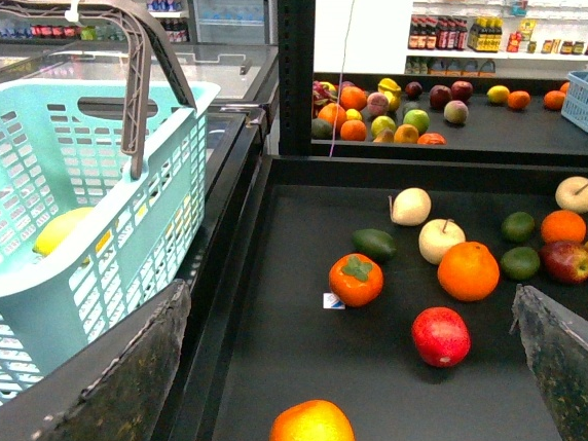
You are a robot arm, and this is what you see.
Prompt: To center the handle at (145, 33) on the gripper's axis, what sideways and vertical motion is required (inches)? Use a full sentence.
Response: To center the handle at (145, 33) on the tool axis, the gripper moves 5.3 in to the left and 1.2 in up.

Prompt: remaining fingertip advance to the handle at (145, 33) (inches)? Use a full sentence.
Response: Depth-wise, along the approach, the handle at (145, 33) lies in front of the fingers by 9.8 in.

